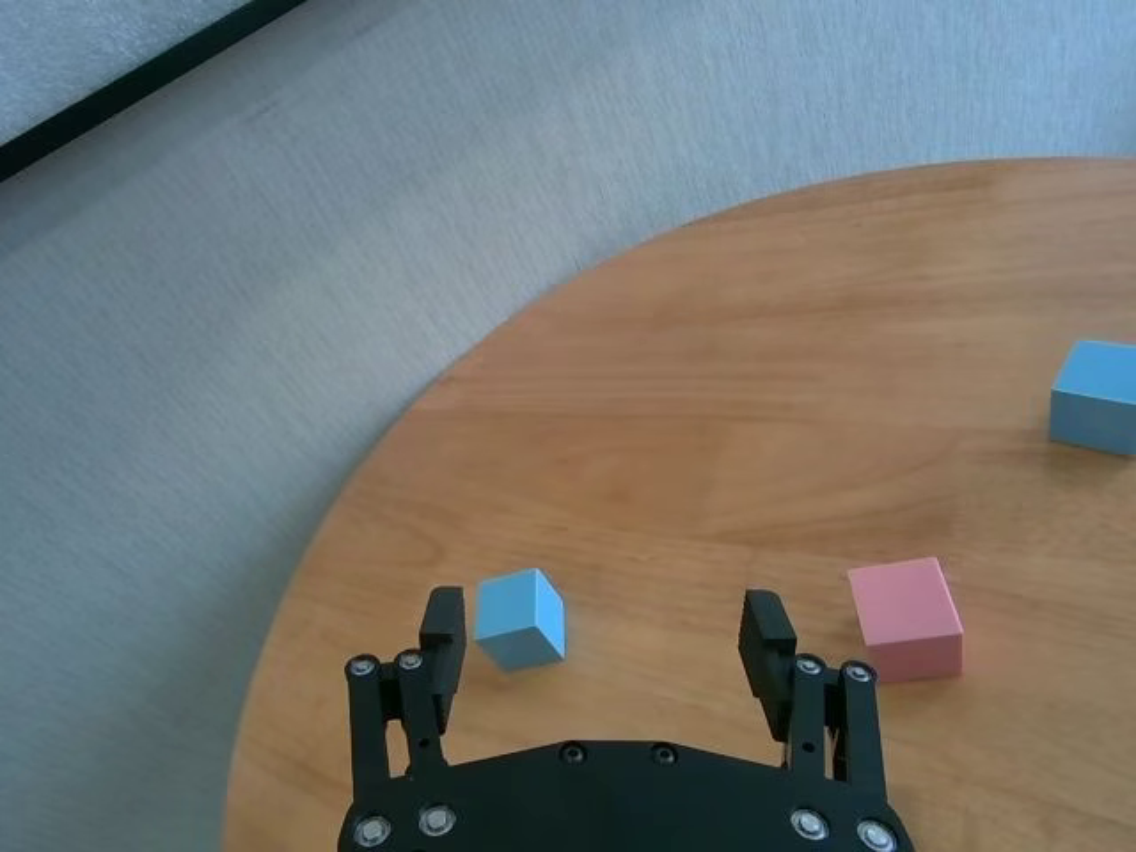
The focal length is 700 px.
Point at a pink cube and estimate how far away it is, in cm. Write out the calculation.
Pixel: (907, 620)
Edge pixels: (897, 564), (923, 678)
Size in pixels = sqrt((923 - 897)**2 + (678 - 564)**2) = 117 px
Real size ~ 4.0 cm
Distance from the camera = focal length * real size / size in pixels = 700 * 4.0 / 117 = 23.9 cm
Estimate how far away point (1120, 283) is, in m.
0.328
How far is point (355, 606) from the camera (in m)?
0.383
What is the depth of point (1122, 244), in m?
0.344
